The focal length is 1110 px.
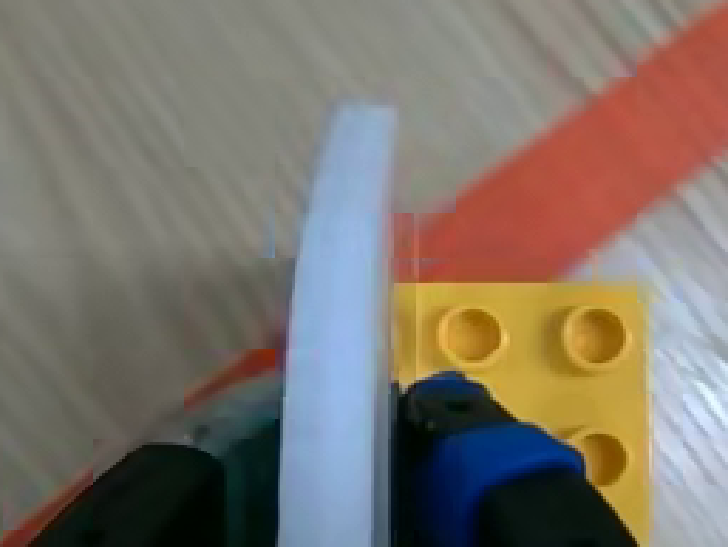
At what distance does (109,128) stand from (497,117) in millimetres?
63

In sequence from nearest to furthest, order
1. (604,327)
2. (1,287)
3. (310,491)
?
(310,491), (604,327), (1,287)

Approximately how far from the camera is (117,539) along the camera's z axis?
9.2cm

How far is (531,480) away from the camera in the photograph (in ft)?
0.33

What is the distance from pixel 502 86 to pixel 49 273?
0.262 ft

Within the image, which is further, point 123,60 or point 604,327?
point 123,60

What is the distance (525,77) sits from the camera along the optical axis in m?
0.19

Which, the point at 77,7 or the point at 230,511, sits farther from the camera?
the point at 77,7

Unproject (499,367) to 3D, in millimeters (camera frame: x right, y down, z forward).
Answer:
(19, 13, 151)

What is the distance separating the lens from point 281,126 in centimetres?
18.6

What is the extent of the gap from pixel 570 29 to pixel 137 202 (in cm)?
7.8

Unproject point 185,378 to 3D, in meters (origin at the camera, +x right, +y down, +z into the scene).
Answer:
(-0.028, 0.017, 0.178)

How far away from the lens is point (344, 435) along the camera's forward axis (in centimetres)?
8.4

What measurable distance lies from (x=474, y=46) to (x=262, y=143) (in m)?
0.04

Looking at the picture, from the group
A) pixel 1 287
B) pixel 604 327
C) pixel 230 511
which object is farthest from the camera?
pixel 1 287

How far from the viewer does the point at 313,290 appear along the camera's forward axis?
0.302 ft

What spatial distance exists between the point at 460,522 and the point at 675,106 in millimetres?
114

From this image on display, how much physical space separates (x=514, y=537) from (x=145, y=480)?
0.113ft

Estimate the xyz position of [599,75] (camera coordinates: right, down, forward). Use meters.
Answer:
(0.041, -0.034, 0.192)

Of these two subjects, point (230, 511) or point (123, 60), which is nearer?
point (230, 511)

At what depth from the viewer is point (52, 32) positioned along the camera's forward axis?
0.19m

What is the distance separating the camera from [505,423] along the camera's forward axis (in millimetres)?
111

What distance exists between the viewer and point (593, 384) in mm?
151
